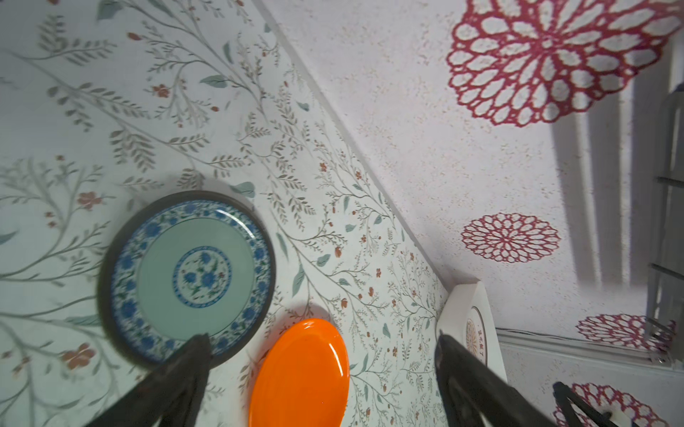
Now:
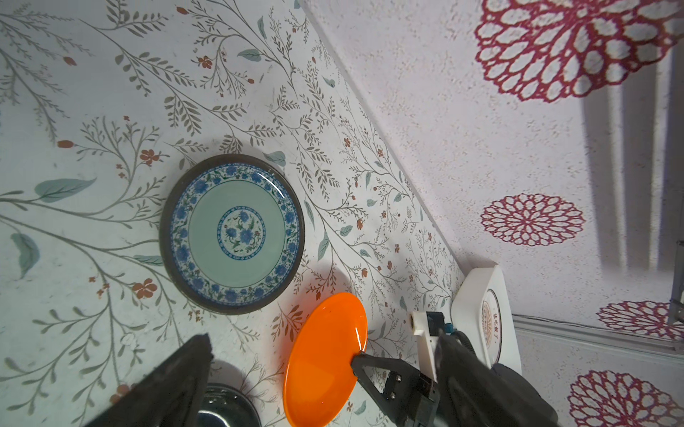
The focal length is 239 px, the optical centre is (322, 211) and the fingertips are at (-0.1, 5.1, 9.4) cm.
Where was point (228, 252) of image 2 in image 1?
[186, 300]
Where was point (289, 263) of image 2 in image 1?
[258, 304]
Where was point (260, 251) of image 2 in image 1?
[225, 295]
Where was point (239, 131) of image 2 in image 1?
[200, 163]
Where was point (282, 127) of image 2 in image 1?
[251, 156]
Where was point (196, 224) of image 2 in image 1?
[147, 272]
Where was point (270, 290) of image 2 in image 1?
[236, 339]
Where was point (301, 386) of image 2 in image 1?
out of view
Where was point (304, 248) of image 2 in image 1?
[276, 285]
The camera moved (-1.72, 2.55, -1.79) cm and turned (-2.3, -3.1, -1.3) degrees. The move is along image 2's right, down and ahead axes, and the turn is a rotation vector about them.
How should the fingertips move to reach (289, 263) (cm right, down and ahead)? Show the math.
Match in image 1: (258, 304)
Lens distortion: small, but non-square pixels can throw off triangulation
Estimated depth ≈ 28.3 cm
Right of the camera ≈ -3.9 cm
Down from the camera ≈ 5.7 cm
Offset = (right, down, depth) − fingertips = (-3.9, 5.7, 28.3) − (-0.1, 5.1, 9.4) = (-3.8, 0.6, 18.9) cm
Between the fingers? no
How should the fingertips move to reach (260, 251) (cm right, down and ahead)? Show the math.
Match in image 1: (225, 295)
Lens distortion: small, but non-square pixels can throw off triangulation
Estimated depth ≈ 26.9 cm
Right of the camera ≈ -6.9 cm
Down from the camera ≈ 4.2 cm
Offset = (right, down, depth) − fingertips = (-6.9, 4.2, 26.9) − (-0.1, 5.1, 9.4) = (-6.8, -0.9, 17.5) cm
Between the fingers? no
